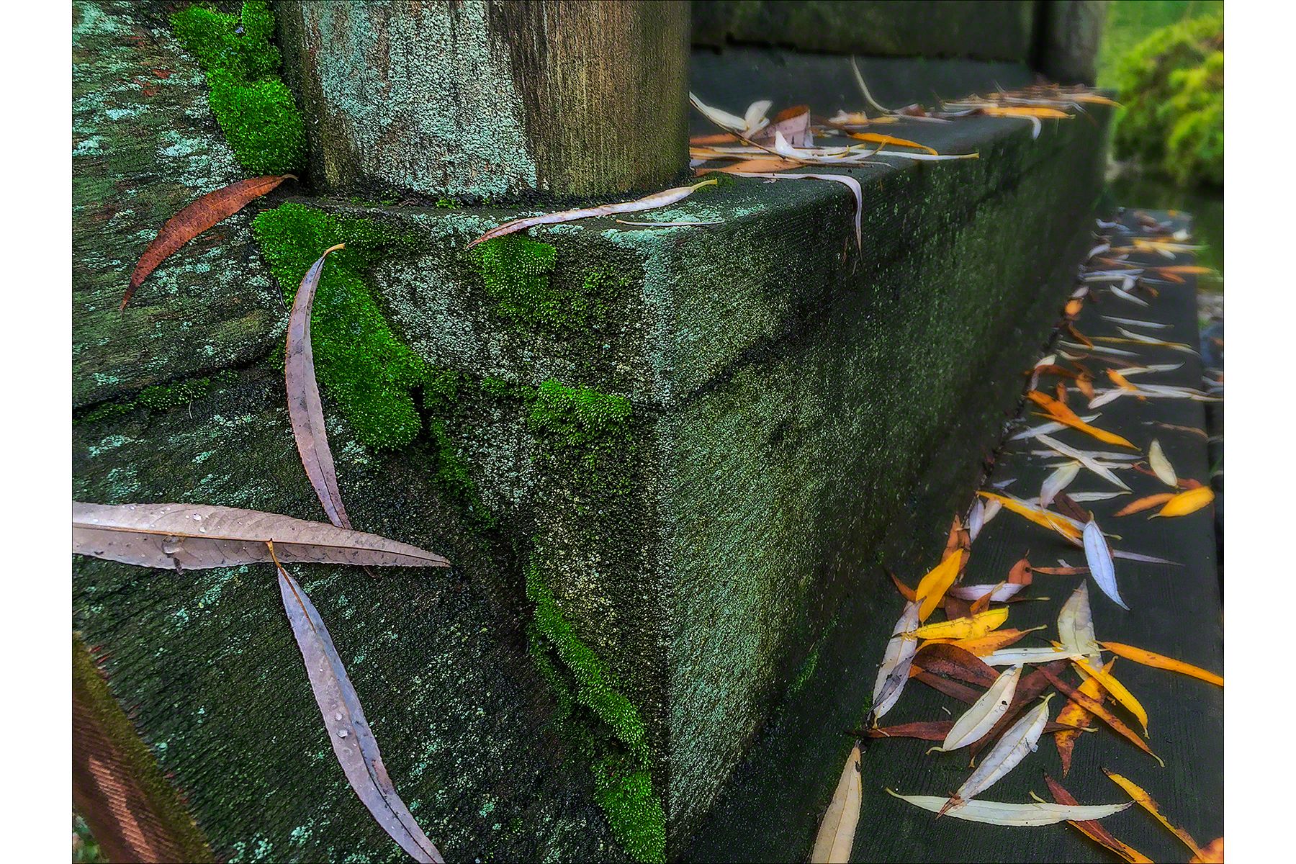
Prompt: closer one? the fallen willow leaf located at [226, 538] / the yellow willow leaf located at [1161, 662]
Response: the fallen willow leaf

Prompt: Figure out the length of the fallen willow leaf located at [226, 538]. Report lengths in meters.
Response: 0.106 m

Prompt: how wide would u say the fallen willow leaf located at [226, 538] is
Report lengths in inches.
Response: 0.7 in

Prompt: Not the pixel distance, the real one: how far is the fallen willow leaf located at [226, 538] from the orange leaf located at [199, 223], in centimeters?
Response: 9.7 cm

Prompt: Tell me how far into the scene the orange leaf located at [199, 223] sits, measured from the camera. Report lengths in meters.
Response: 0.326 m

